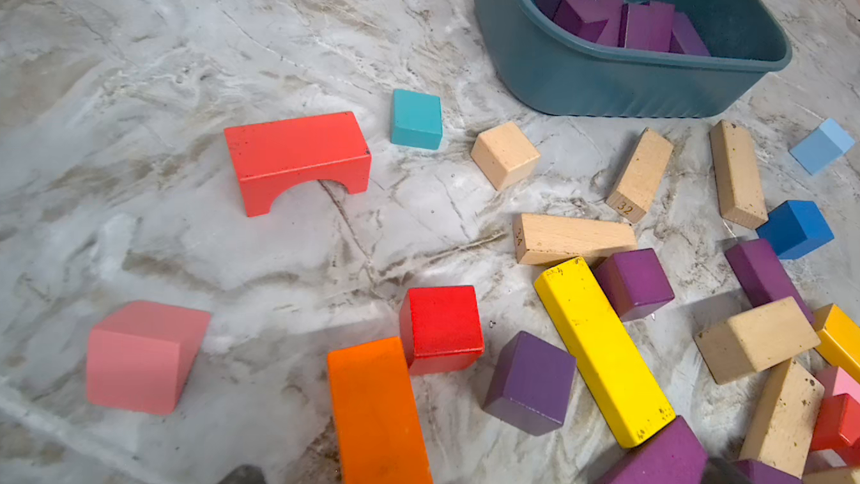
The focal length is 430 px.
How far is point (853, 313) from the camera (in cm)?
30.9
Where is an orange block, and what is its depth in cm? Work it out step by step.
Pixel: (386, 471)
Endpoints: (338, 443), (420, 424)
Span in pixels = sqrt((420 - 338)^2 + (443 - 424)^2) = 84 px
True span ≈ 2.8 cm
Depth = focal length * true span / span in pixels = 430 * 2.8 / 84 = 14.3 cm
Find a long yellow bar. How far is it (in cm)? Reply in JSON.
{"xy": [846, 348], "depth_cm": 26.9}
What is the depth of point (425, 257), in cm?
22.2
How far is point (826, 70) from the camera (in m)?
0.509
